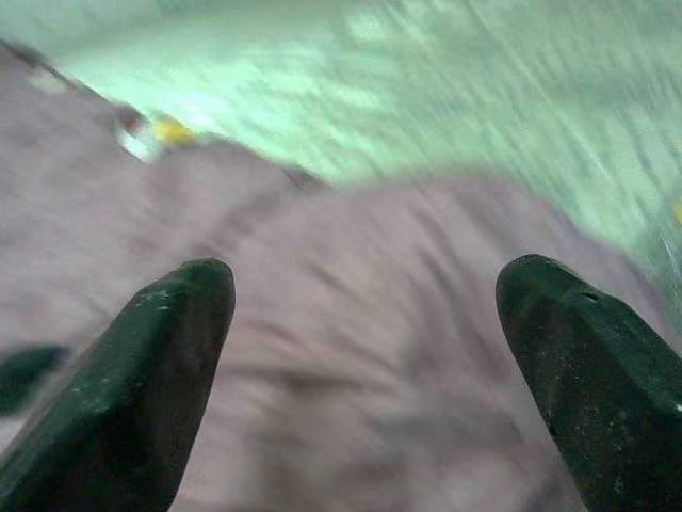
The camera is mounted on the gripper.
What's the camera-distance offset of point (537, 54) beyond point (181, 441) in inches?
11.3 inches.
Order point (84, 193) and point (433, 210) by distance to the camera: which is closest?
Point (433, 210).
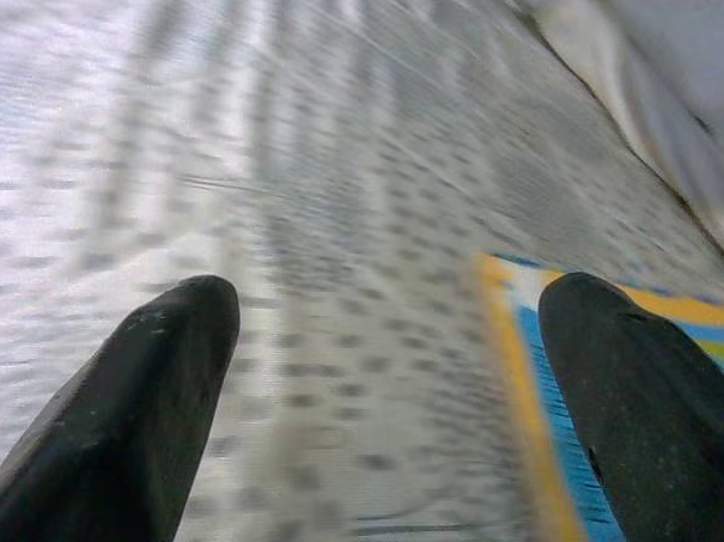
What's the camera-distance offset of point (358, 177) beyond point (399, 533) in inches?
4.0 inches.
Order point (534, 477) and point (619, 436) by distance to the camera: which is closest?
Point (619, 436).
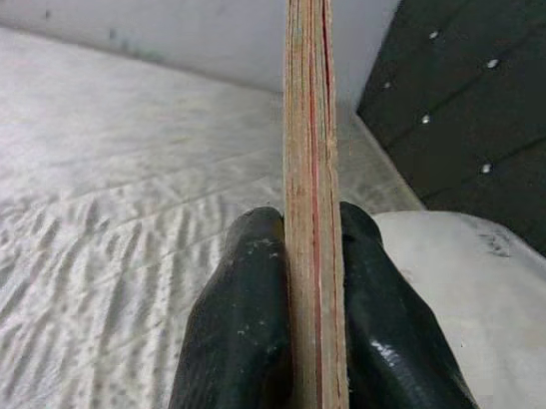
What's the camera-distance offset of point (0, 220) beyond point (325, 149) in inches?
20.5 inches.
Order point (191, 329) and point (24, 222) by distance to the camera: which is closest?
Point (191, 329).
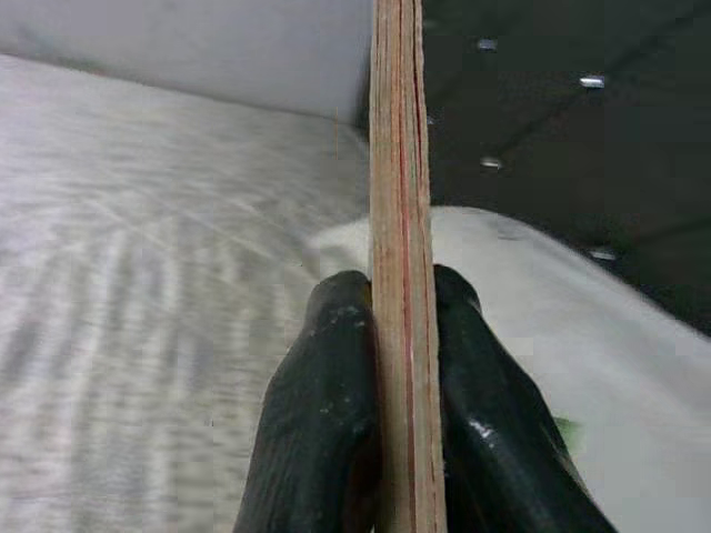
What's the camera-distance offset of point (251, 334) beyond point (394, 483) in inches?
18.3 inches.
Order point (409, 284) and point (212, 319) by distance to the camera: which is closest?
Point (409, 284).
